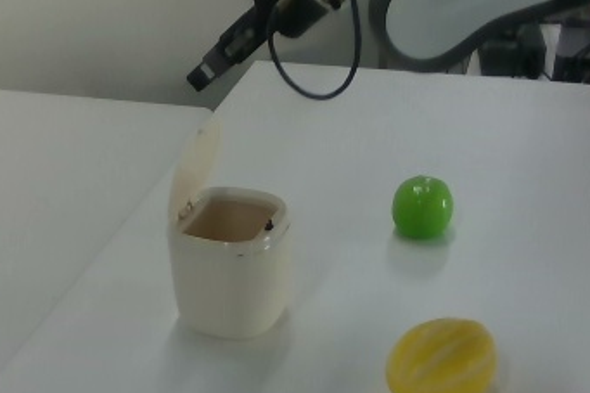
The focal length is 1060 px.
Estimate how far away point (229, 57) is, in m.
1.047
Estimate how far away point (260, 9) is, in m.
1.032
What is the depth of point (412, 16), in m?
0.882
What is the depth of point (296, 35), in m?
1.052
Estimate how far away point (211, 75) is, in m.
1.119
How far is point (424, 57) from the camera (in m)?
0.903
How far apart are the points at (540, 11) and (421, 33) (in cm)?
9.6
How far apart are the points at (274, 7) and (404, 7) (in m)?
0.178
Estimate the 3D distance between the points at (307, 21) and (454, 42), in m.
0.192
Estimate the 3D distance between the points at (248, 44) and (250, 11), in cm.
5.2
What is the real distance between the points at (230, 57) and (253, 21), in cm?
4.1
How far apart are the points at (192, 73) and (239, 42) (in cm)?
10.0
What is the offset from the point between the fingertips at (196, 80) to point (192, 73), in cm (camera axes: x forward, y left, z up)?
-1.1, 0.4, 0.5
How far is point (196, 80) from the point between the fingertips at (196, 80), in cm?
1.7
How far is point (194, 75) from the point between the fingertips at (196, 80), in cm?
1.9
